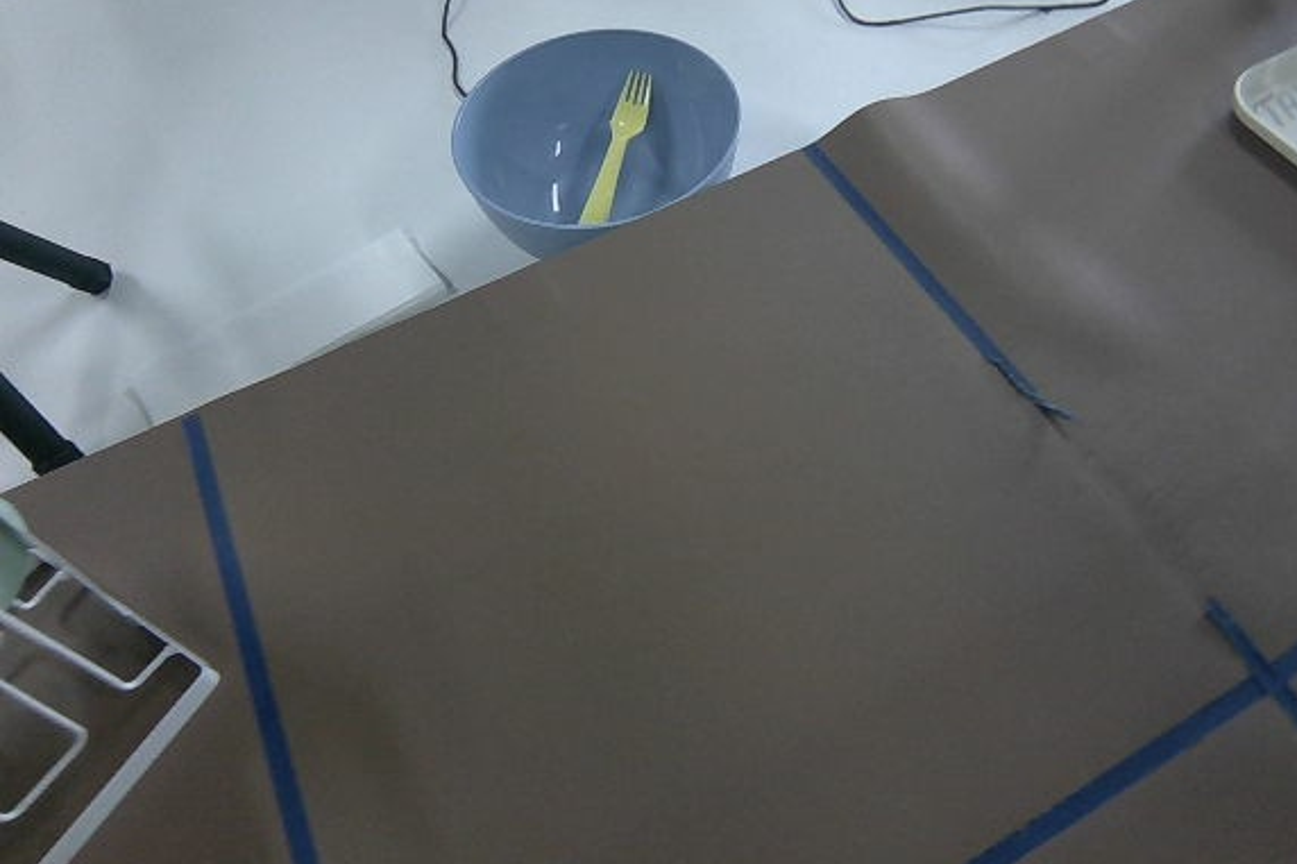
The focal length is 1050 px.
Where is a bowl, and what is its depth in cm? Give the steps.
Pixel: (531, 130)
Edges: (465, 183), (724, 74)
Apparent size = √((724 - 465)² + (183 - 74)²) = 281 px
Real size ≈ 19.4 cm
Distance from the camera = focal length × real size / apparent size = 1050 × 19.4 / 281 = 72.5 cm
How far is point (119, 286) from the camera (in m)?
0.772
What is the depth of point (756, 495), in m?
0.532
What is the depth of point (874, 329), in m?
0.589
